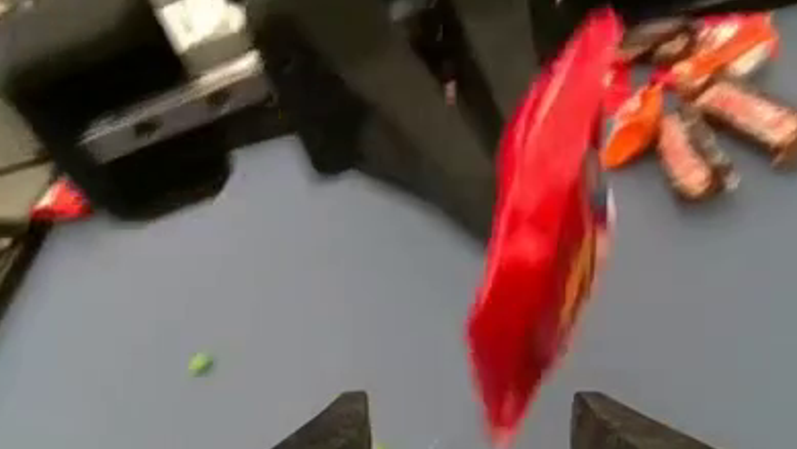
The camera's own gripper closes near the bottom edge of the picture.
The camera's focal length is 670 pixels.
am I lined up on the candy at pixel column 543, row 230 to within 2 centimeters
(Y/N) N
